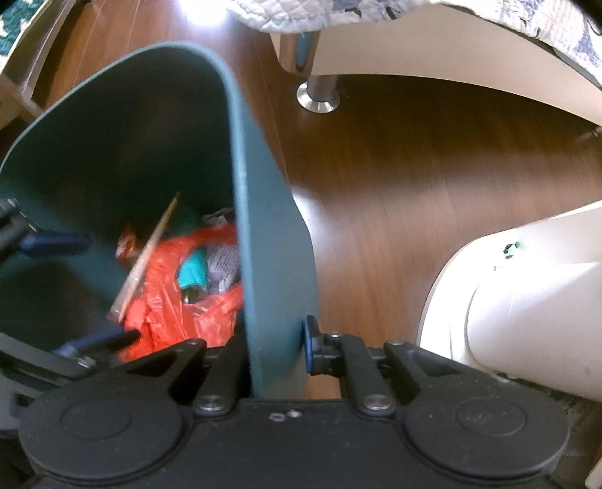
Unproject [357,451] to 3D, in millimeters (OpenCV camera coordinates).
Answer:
(11, 36, 42)

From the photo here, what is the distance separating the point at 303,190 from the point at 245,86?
220mm

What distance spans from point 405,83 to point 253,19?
419 millimetres

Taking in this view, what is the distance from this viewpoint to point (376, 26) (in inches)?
7.24

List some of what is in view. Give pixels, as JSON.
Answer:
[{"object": "small orange-brown wrapper", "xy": [125, 245]}]

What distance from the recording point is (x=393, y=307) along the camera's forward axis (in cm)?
41.6

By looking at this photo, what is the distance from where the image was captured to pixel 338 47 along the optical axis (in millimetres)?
215

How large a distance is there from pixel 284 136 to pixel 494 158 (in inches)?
17.69

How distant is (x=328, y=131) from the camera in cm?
43.0

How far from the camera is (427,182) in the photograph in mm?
443

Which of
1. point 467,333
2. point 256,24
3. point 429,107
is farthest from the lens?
point 429,107

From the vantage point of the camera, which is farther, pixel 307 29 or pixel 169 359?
pixel 307 29

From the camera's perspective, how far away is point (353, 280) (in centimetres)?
41.3

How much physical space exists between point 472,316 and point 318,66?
404mm

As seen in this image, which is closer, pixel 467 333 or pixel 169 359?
pixel 169 359

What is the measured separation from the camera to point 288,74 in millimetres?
432

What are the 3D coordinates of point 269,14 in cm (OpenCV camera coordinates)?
(-2.0, -18.6, 15.7)

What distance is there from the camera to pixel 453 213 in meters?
0.445
